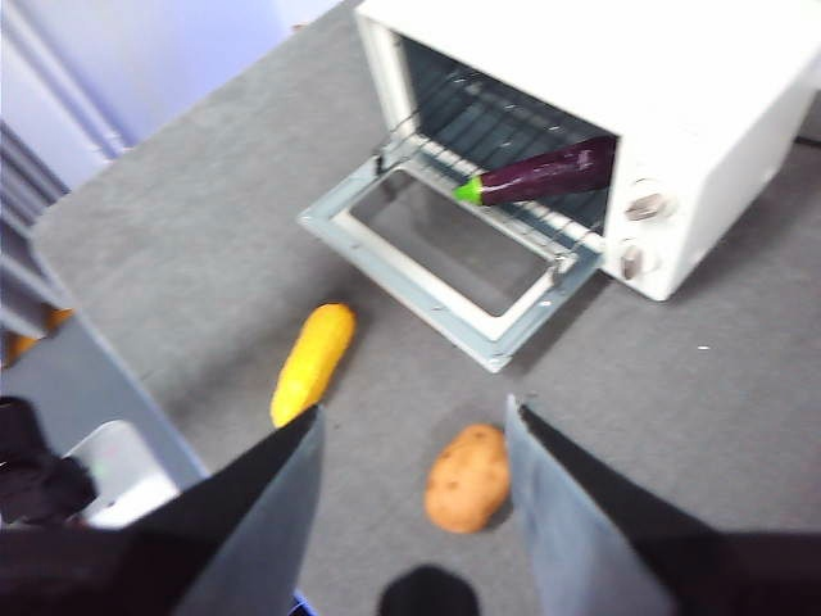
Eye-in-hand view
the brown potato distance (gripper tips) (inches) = 13.5
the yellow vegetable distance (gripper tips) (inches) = 17.0
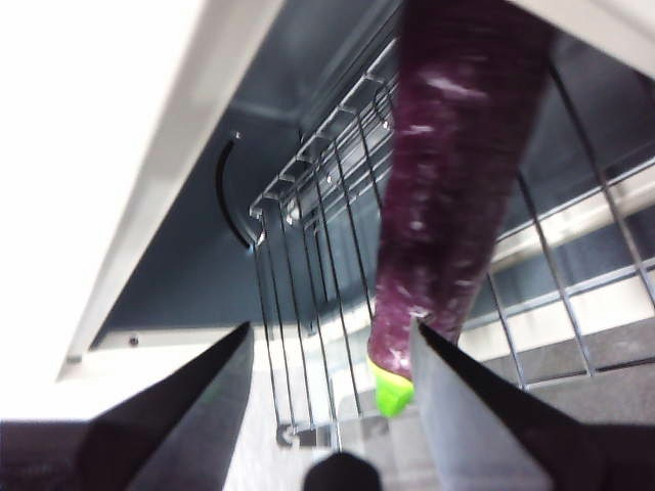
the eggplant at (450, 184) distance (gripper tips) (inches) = 2.2
